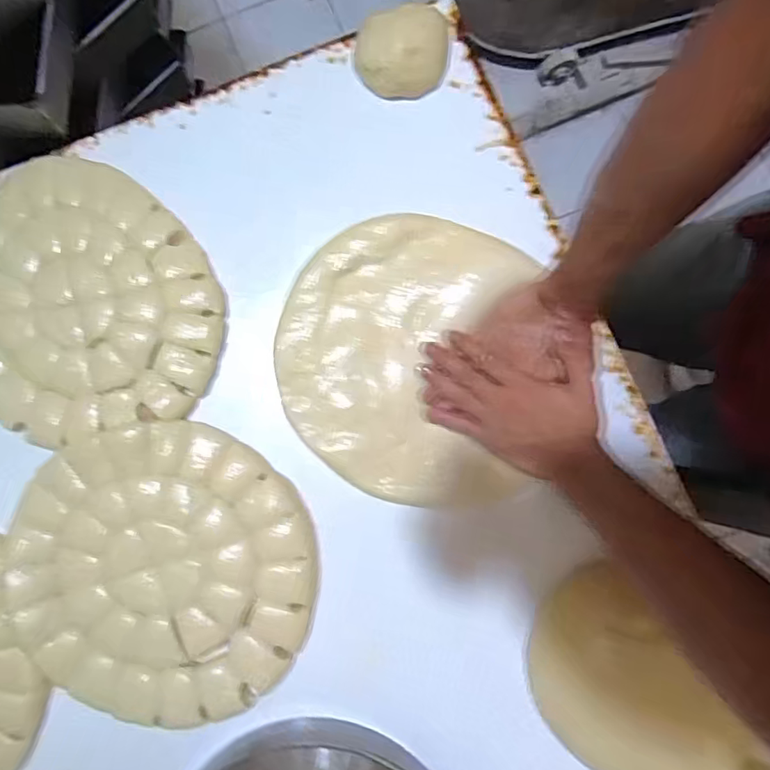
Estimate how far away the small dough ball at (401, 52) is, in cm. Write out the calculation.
Opposite edges: (402, 4), (402, 100)
Physical size ≈ 10.8 cm
Apparent size = 100 - 4 = 96 px
Focal length ≈ 520 px
Distance = focal length · physical size / apparent size = 520 · 10.8 / 96 = 58.5 cm
